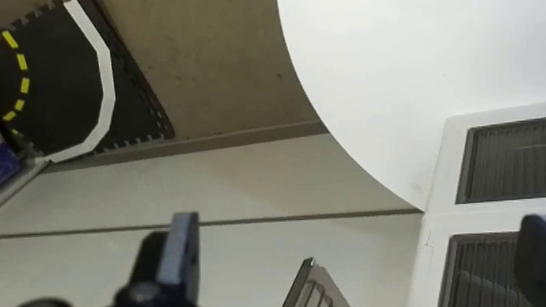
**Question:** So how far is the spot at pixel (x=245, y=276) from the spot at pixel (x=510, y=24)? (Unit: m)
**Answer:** 0.69 metres.

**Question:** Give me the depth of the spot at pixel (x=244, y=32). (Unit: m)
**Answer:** 1.86 metres.

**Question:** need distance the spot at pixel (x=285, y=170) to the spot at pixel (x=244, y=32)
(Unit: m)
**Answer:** 0.55 metres.

